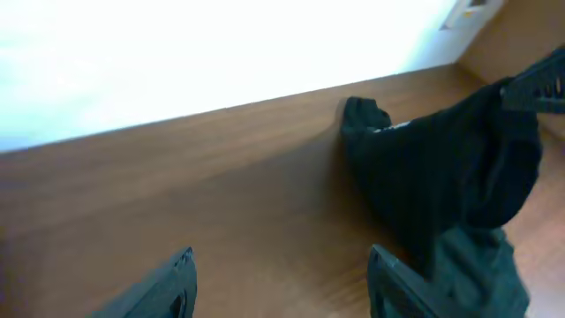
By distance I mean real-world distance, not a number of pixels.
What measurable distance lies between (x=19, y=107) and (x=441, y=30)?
922mm

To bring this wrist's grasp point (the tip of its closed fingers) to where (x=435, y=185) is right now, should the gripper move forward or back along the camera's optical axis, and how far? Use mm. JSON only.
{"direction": "forward", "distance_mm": 232}

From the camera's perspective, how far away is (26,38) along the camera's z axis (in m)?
0.337

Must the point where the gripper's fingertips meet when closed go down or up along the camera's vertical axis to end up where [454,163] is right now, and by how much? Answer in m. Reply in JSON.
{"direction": "up", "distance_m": 0.029}

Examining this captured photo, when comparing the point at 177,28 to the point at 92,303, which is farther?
the point at 177,28

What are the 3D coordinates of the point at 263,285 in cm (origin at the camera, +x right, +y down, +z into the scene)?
(-2.6, 16.7, 37.9)

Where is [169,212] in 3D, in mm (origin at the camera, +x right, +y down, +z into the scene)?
(-167, 77, 419)

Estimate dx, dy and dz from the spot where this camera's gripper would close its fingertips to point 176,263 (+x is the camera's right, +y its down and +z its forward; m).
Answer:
(-0.029, -0.005, -0.016)

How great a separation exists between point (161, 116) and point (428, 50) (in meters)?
0.739

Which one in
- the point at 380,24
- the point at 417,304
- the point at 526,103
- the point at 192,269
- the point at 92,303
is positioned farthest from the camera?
the point at 380,24

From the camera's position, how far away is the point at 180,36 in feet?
1.405

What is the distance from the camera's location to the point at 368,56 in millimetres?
698

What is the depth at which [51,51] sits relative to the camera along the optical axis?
0.359m

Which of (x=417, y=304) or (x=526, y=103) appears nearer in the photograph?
(x=417, y=304)

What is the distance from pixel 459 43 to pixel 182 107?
0.844 m

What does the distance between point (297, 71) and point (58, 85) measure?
413 mm

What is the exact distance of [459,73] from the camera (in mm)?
900

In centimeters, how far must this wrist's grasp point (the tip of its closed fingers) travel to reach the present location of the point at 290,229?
35.3

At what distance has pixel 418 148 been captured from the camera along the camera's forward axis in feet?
1.123

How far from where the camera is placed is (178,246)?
0.390 m

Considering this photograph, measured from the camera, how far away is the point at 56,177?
0.417 metres

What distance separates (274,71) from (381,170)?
0.302 m

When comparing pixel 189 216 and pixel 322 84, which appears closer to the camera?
pixel 189 216

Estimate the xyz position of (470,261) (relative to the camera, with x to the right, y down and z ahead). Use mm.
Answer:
(251, 135, 380)

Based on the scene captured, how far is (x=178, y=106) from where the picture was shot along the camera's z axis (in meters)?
0.521

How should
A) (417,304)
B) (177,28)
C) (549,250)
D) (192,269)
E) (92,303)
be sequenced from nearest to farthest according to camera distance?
1. (417,304)
2. (192,269)
3. (92,303)
4. (177,28)
5. (549,250)

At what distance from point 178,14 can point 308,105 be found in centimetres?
32.6
